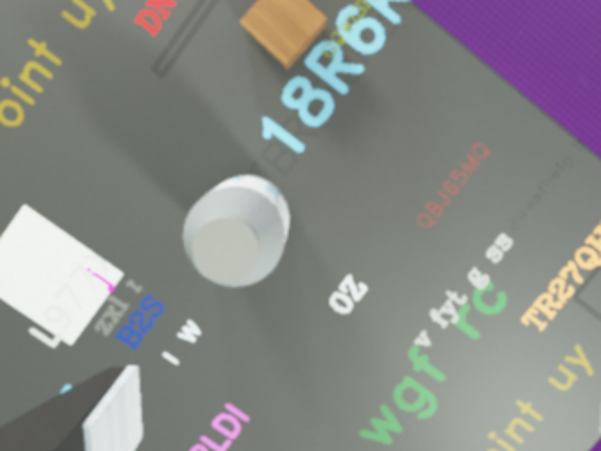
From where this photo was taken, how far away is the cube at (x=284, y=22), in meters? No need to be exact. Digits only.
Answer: 0.37
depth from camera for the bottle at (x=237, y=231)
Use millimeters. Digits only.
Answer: 307
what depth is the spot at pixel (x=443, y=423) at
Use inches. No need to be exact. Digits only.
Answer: 17
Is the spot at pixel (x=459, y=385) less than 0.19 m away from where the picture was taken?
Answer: no
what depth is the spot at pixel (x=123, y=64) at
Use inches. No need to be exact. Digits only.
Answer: 16
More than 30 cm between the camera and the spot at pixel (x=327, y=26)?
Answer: yes
